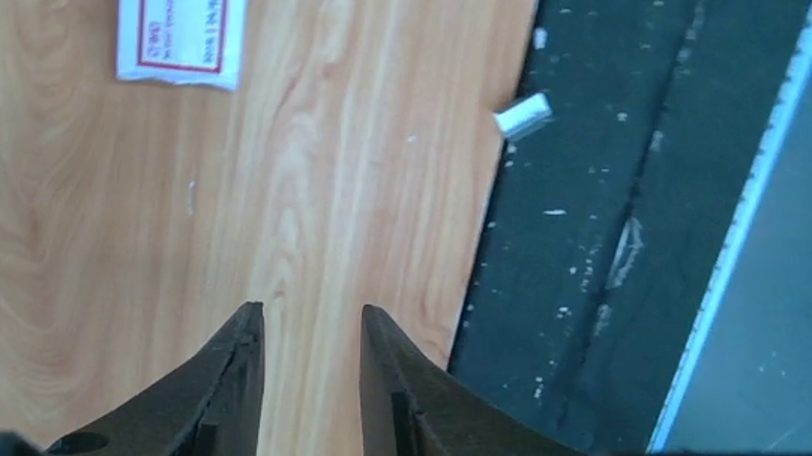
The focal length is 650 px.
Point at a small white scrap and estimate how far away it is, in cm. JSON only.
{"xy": [523, 114], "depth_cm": 24.9}
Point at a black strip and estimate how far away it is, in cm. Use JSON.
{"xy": [631, 177], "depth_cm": 27.0}
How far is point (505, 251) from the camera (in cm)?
27.2
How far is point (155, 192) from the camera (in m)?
0.232
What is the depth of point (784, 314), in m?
0.317
